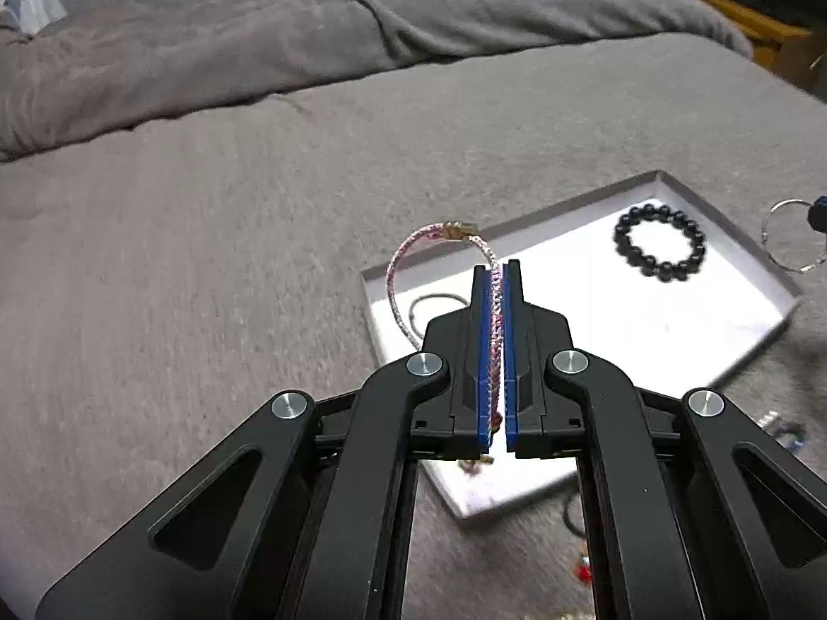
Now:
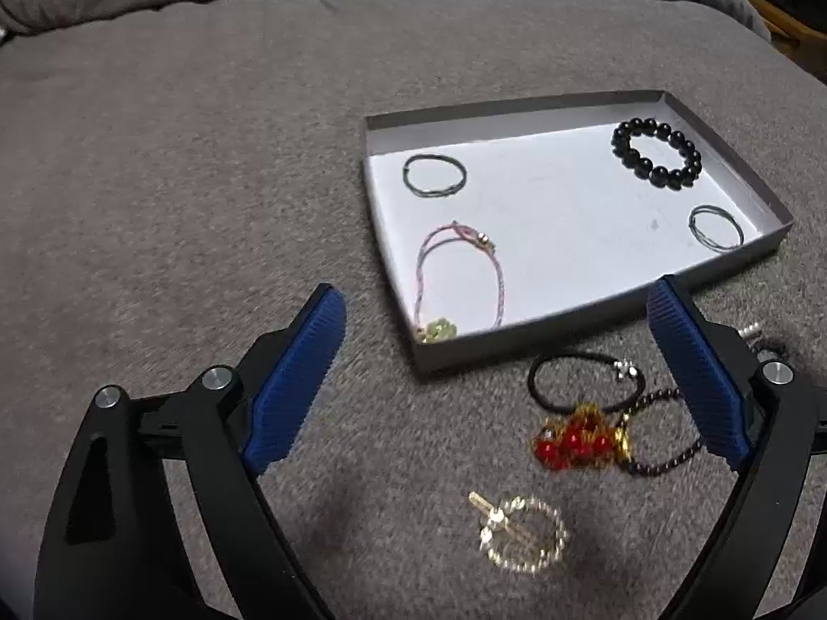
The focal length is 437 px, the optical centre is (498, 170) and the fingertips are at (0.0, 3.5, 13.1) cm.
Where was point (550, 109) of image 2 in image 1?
[546, 219]
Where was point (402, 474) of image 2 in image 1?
[465, 610]
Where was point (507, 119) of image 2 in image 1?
[504, 239]
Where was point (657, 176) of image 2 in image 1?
[662, 271]
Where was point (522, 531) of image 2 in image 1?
out of view
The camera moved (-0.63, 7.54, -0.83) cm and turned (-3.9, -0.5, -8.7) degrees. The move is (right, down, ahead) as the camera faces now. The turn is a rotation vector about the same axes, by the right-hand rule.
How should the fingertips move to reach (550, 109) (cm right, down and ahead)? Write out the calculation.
Match in image 1: (546, 219)
Lens distortion: small
Corrected for the turn = (546, 219) rotated by (3.9, 0.5, 8.7) degrees = (544, 196)
Shift in y = 196 - 109 = 87 px
Pixels from centre = 196 - 170 = 26 px
Depth = (focal length * move down - pixels from centre * move ahead) / shift = (437 * 7.54 - 26 * (-0.83)) / 87 = (3294.98 - (-21.58)) / 87 = 3316.56 / 87 = 38.1 cm
Right of the camera = (x - centre x) * depth / focal length = (550 - 498) * 38.1 / 437 = 4.5 cm
Down from the camera = (y - centre y) * depth / focal length = (109 - 170) * 38.1 / 437 = -5.3 cm
From the fingertips = (right, down, depth) - fingertips = (4.5, -5.3, 38.1) - (0.0, 3.5, 13.1) = (4.5, -8.8, 25.0) cm
Between the fingers? no
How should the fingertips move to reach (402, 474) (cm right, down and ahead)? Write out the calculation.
Match in image 1: (465, 610)
Lens distortion: too large to triangulate
Depth: about 16.4 cm
Right of the camera: about -4.5 cm
Down from the camera: about 14.1 cm
From the fingertips = (right, down, depth) - fingertips = (-4.5, 14.1, 16.4) - (0.0, 3.5, 13.1) = (-4.5, 10.6, 3.3) cm
Between the fingers? no
